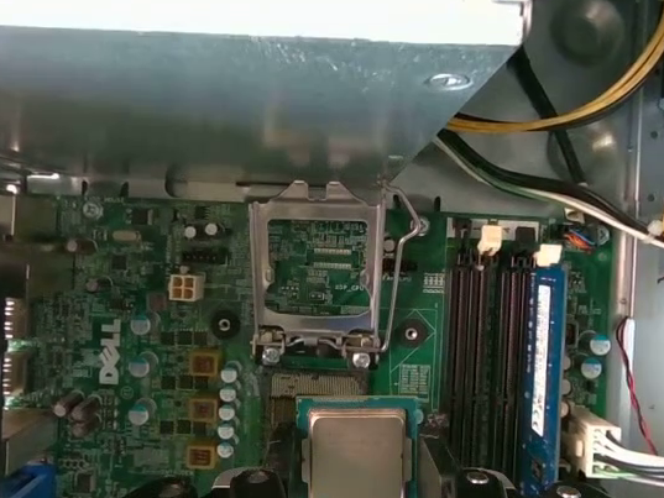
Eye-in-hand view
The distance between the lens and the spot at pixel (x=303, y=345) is nineteen centimetres.
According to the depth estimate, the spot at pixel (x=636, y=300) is twenty centimetres from the camera.
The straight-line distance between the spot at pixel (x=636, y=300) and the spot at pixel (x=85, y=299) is twenty-three centimetres.
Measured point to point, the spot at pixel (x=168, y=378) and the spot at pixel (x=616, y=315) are nineteen centimetres apart.
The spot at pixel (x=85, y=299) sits twenty centimetres from the camera.
